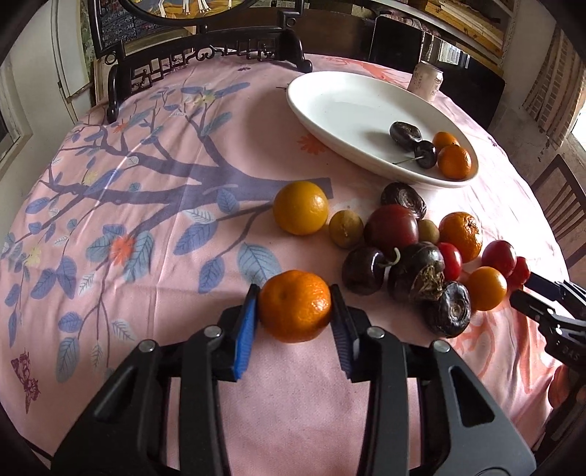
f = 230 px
What's the depth to the orange-yellow fruit at (293, 300)?
0.099 meters
Do you know how wide the orange-yellow fruit at (293, 300) is?
0.035 meters
Can you tell me which is farther away, the red tomato-like fruit at (452, 258) or the white oval plate?
the white oval plate
Give me the range from the camera to the tangerine at (460, 230).
0.140 meters
